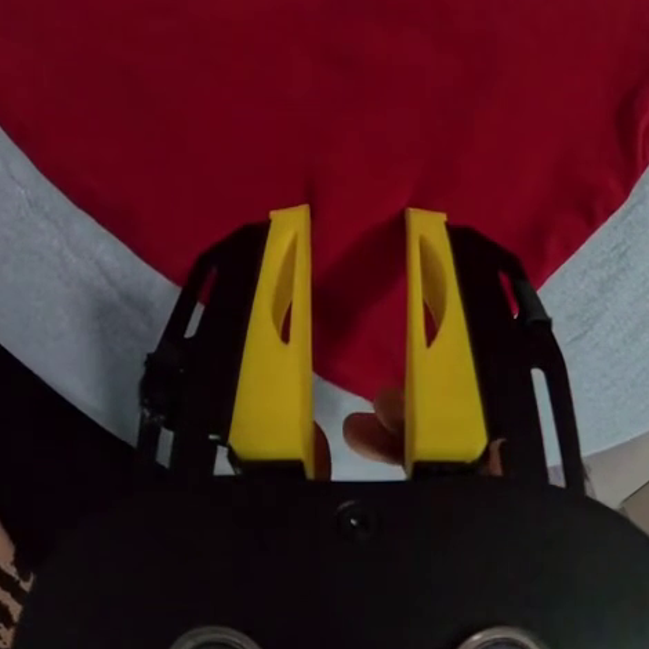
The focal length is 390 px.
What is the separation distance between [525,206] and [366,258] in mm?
118

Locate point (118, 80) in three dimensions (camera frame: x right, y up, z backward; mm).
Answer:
(-157, 166, -225)

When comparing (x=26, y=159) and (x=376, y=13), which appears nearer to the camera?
(x=376, y=13)

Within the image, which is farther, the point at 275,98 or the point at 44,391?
the point at 44,391

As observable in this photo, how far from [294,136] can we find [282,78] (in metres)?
0.039

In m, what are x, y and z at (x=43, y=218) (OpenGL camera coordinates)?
(-0.254, 0.079, -0.291)

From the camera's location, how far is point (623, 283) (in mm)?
259

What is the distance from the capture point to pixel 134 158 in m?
0.254

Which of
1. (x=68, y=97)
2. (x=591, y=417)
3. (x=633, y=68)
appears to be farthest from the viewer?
(x=591, y=417)

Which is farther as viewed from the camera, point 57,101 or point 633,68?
point 57,101

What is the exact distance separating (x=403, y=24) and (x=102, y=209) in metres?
0.264

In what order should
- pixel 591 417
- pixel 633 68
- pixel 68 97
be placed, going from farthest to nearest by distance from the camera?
pixel 591 417 → pixel 68 97 → pixel 633 68

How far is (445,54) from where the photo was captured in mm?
193

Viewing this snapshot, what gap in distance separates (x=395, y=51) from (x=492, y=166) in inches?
3.88

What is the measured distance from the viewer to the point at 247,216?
26.4 centimetres

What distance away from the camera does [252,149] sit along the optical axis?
0.790 feet

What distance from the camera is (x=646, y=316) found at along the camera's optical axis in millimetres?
273

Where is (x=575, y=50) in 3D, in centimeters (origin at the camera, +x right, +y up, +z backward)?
(16.3, 17.1, -17.4)

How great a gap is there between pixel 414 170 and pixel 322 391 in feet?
0.658

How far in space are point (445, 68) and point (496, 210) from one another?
102 mm

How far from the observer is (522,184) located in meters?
0.226

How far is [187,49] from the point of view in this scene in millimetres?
210

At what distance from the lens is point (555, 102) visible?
195 millimetres
